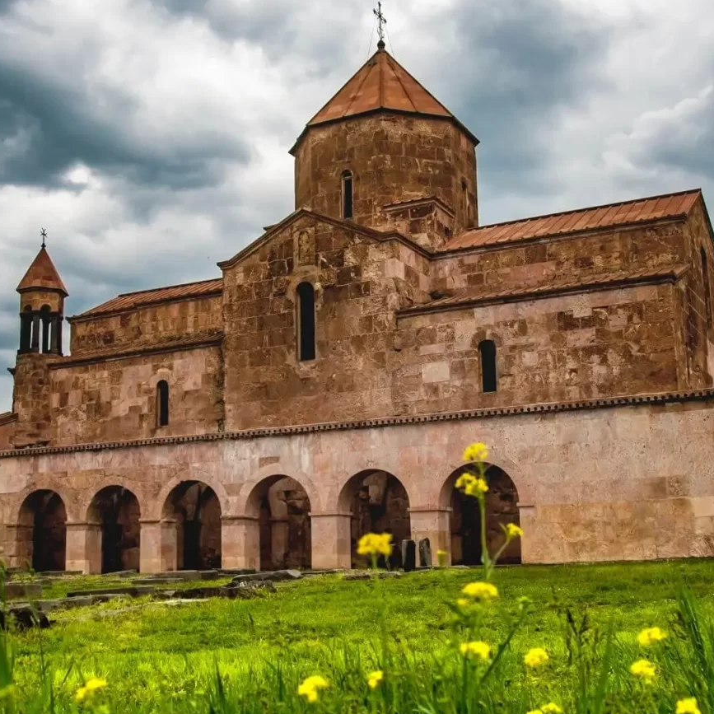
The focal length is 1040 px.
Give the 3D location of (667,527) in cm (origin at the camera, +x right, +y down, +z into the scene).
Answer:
(450, 247, 1505)

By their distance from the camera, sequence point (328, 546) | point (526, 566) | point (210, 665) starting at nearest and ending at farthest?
point (210, 665)
point (526, 566)
point (328, 546)

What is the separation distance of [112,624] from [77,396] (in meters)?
16.3

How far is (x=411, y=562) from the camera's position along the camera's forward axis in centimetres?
1570

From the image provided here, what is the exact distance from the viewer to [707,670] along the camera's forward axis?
3092mm

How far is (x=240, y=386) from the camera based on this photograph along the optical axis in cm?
2147

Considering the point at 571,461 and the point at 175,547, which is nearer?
the point at 571,461

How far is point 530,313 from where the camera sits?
19017 millimetres

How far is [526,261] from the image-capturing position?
68.3 ft

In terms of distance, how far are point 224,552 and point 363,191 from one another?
8370 mm

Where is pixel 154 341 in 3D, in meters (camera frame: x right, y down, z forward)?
(-4.76, -0.37, 24.57)

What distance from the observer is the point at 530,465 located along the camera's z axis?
636 inches

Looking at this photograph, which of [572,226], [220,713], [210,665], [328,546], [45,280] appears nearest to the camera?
[220,713]

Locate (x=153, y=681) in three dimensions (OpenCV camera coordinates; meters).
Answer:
(-0.97, 1.55, 4.94)

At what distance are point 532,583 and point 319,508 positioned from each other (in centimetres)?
757

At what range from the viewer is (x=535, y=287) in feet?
66.3

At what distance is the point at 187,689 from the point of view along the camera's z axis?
400 centimetres

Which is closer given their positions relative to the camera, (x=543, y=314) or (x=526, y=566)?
(x=526, y=566)

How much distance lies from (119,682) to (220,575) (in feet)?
38.6

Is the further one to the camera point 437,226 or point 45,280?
point 45,280

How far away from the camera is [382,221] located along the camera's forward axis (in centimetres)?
2217

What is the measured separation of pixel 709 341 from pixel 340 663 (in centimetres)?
1710

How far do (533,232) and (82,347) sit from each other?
11548 millimetres
